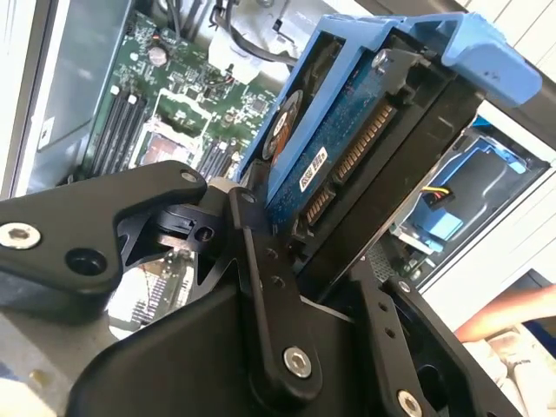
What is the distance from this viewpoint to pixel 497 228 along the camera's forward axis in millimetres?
330

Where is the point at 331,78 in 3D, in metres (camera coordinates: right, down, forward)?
(0.018, -0.045, 0.117)

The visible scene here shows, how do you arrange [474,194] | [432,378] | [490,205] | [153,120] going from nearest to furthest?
[432,378]
[490,205]
[474,194]
[153,120]

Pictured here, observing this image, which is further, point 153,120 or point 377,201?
point 153,120

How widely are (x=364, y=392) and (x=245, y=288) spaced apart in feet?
0.11

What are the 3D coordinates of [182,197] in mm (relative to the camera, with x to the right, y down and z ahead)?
(-27, -4, 95)

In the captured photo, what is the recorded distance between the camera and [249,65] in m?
0.32

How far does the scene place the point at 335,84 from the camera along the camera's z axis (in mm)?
110

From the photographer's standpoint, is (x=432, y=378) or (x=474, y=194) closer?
(x=432, y=378)

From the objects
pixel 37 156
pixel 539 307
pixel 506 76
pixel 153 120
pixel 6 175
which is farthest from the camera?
pixel 539 307

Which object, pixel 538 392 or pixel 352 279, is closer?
pixel 352 279

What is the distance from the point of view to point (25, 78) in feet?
0.83

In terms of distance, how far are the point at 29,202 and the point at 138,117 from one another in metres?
0.39

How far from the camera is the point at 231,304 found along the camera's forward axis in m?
0.08

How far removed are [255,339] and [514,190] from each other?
347 mm

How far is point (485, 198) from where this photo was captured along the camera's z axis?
0.35m

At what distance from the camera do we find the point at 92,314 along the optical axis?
0.06 m

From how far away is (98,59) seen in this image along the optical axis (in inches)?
13.55

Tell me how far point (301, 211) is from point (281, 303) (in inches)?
1.32

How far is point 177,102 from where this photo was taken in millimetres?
411

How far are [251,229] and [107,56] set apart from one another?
0.36m

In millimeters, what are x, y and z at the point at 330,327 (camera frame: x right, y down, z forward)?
(13, 29, 85)

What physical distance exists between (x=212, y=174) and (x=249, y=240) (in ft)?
1.25
